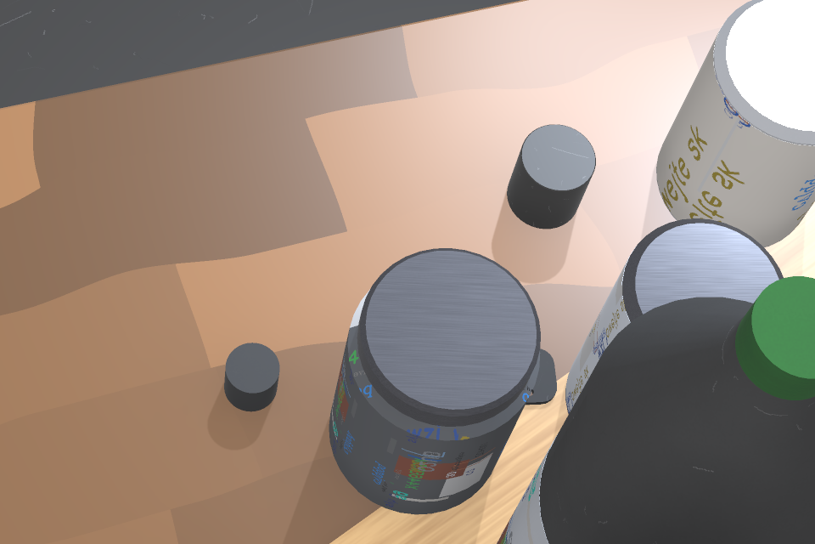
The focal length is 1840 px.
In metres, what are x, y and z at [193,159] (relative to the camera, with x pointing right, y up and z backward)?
(-0.098, 0.052, -0.846)

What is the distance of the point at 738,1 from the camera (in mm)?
919

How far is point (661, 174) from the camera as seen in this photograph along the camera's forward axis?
0.854m

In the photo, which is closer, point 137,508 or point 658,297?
point 658,297

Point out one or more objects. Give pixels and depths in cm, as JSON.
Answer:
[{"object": "can", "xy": [748, 126], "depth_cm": 76.4}, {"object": "cap", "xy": [251, 376], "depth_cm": 78.0}]

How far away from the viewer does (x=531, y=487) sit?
65.7 centimetres

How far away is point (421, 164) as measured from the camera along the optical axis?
859 millimetres

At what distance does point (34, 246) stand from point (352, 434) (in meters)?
0.182

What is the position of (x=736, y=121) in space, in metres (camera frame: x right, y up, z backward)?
(0.137, 0.063, -0.768)

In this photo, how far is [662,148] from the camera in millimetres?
859

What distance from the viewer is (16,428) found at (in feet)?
2.566

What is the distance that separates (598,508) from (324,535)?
23.6cm

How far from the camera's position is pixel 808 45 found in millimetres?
776

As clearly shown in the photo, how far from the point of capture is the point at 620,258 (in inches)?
33.47

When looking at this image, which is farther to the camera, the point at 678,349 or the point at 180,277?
the point at 180,277

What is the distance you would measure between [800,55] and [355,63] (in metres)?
0.217

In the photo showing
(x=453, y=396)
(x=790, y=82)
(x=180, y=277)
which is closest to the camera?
(x=453, y=396)

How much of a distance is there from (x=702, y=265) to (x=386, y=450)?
0.142 meters
